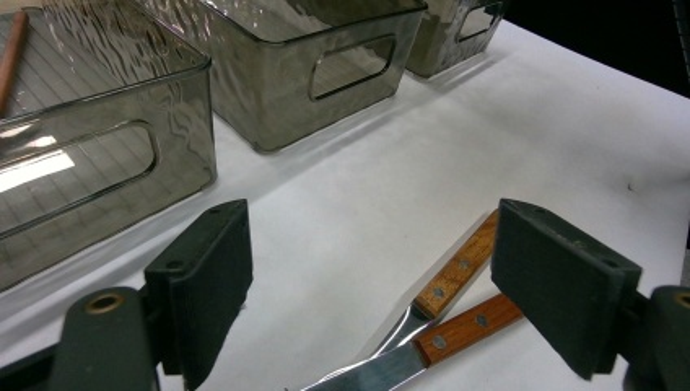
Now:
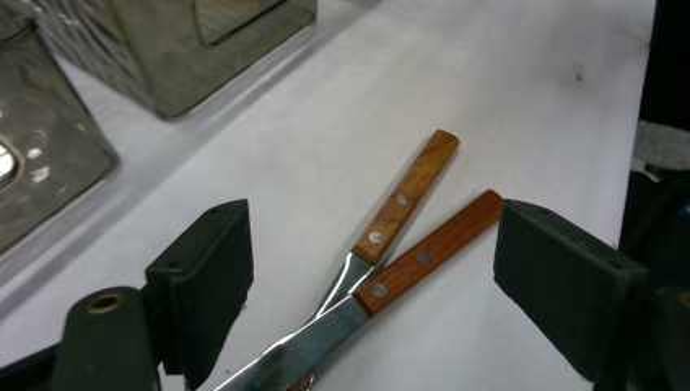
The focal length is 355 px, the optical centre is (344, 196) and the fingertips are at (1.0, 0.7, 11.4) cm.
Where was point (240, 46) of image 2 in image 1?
[335, 104]
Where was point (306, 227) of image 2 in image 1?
[372, 271]
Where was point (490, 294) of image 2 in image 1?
[538, 372]
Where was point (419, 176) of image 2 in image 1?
[479, 246]
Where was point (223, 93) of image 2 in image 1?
[310, 140]
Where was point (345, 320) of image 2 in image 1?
[403, 363]
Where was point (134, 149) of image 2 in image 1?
[229, 171]
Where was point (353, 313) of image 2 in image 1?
[412, 359]
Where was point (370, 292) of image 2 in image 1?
[430, 342]
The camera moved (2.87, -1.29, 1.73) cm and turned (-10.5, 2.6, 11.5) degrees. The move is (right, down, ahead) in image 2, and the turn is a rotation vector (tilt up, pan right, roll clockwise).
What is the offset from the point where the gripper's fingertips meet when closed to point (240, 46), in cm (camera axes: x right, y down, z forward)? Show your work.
In image 1: (335, 104)
Lens distortion: small
Without the rotation = (335, 104) rotated by (10.5, -2.6, -11.5) degrees = (291, 36)
Disparity in x = 291 − 240 = 51 px
Pixels from centre = 291 − 344 = -53 px
Depth = (focal length × move right − pixels from centre × move ahead) / disparity = (355 × 2.87 − (-53) × 1.73) / 51 = (1018.85 − (-91.69)) / 51 = 1110.54 / 51 = 21.8 cm
Right of the camera = (x − centre x) × depth / focal length = (240 − 344) × 21.8 / 355 = -6.4 cm
Down from the camera = (y − centre y) × depth / focal length = (46 − 196) × 21.8 / 355 = -9.2 cm
Offset = (right, down, depth) − fingertips = (-6.4, -9.2, 21.8) − (1.0, 0.7, 11.4) = (-7.4, -9.9, 10.4) cm
Between the fingers? no
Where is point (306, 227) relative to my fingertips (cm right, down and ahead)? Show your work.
In image 1: (372, 271)
Lens distortion: small
Without the rotation = (372, 271) rotated by (10.5, -2.6, -11.5) degrees = (363, 200)
Disparity in x = 363 − 306 = 57 px
Pixels from centre = 363 − 344 = 19 px
Depth = (focal length × move right − pixels from centre × move ahead) / disparity = (355 × 2.87 − 19 × 1.73) / 57 = (1018.85 − 32.87) / 57 = 985.98 / 57 = 17.3 cm
Right of the camera = (x − centre x) × depth / focal length = (306 − 344) × 17.3 / 355 = -1.9 cm
Down from the camera = (y − centre y) × depth / focal length = (227 − 196) × 17.3 / 355 = 1.5 cm
Offset = (right, down, depth) − fingertips = (-1.9, 1.5, 17.3) − (1.0, 0.7, 11.4) = (-2.9, 0.8, 5.9) cm
Between the fingers? no
